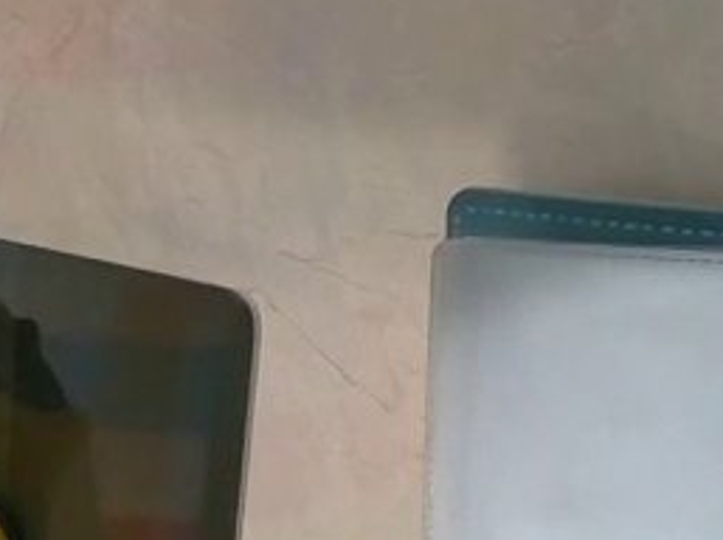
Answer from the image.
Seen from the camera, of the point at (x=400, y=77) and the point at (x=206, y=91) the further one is the point at (x=206, y=91).
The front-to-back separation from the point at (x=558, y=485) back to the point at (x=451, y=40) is 3 cm.
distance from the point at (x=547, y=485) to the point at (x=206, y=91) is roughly 16 cm
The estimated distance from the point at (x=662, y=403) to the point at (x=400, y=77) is 10 cm.
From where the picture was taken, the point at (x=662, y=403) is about 18 cm away.
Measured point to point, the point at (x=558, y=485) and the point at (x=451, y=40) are 9 cm apart.
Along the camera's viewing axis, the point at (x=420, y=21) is 24 cm out.
